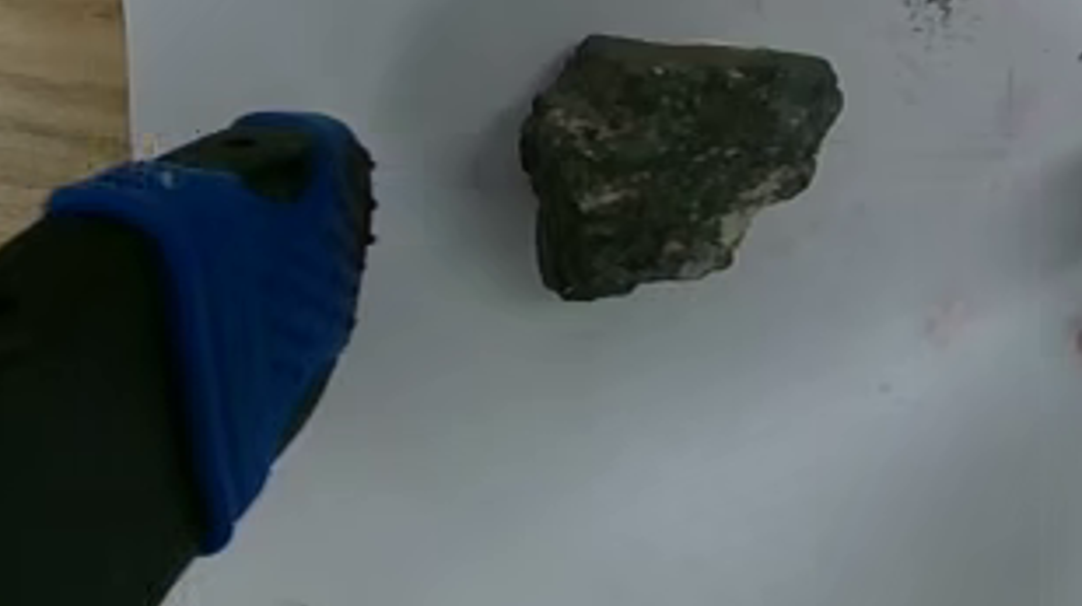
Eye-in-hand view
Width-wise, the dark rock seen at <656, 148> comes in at 0.9 in.
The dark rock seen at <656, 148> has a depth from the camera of 4.3 in.
